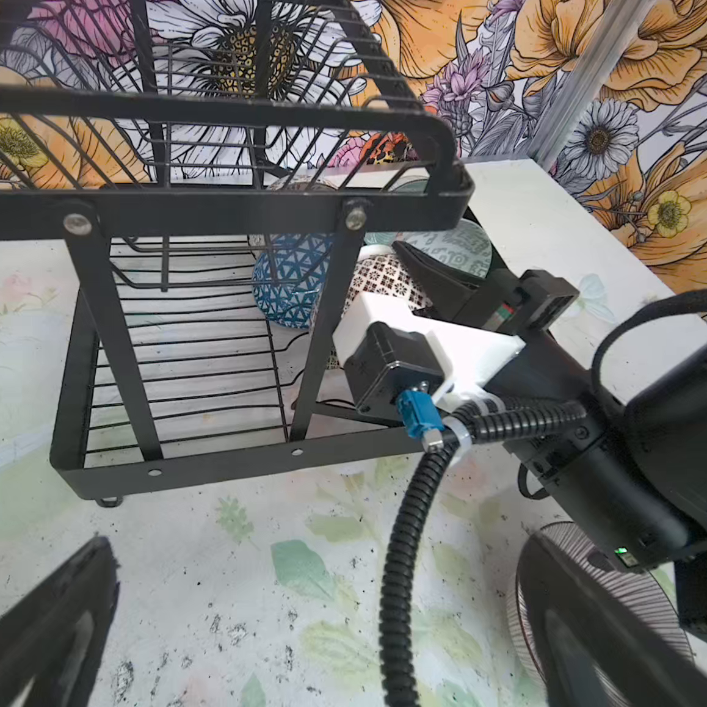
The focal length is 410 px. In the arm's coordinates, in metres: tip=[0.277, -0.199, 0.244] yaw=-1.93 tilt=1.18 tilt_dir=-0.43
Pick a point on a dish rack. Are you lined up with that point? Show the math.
Dish rack: at (177, 377)
Spot straight below the gripper: (258, 656)
Gap right in the image: about -0.088 m
Gap up in the image: about 0.189 m
Image right, in the arm's axes = (cos(yaw), sin(yaw)) = (cos(-1.93), sin(-1.93)) = (-0.352, -0.936)
Image up, in the arm's axes = (-sin(yaw), cos(yaw)) = (0.936, -0.352)
Move = gap right * image right + gap up * image up = -0.088 * (-0.352, -0.936) + 0.189 * (0.936, -0.352) = (0.208, 0.016) m
New position = tip + move = (0.277, -0.199) + (0.208, 0.016) = (0.485, -0.183) m
Length of the move = sqrt(0.208^2 + 0.016^2) = 0.209 m
Lined up (within 0.02 m)? 0.209 >= 0.02, so no
